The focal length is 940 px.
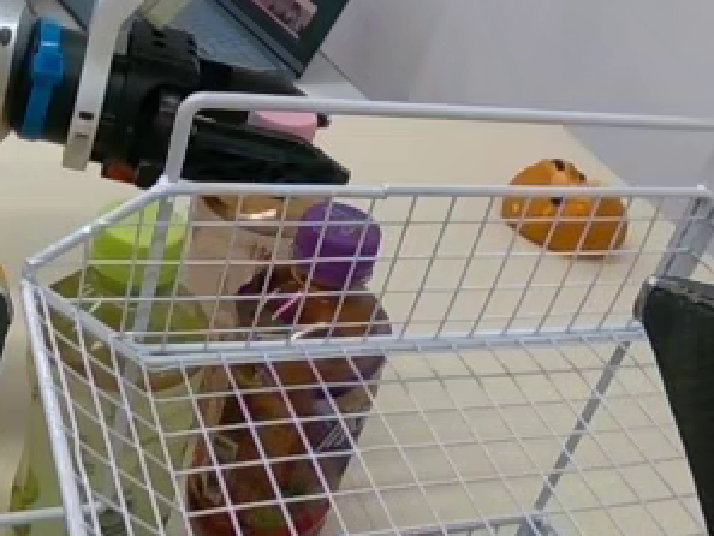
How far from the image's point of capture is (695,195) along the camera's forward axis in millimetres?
294

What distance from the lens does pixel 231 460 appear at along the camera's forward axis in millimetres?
342

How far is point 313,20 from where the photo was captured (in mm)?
1137

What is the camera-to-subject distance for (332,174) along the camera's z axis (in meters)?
0.379

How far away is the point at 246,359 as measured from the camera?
0.262 metres

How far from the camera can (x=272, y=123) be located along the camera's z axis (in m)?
0.389

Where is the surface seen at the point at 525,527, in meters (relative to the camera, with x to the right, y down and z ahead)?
(0.065, 0.102, 0.385)

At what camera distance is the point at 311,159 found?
1.239ft

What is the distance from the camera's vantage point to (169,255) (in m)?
0.251

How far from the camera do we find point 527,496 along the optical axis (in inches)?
17.90

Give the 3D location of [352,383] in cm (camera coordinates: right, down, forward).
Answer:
(-0.2, 3.8, 31.8)
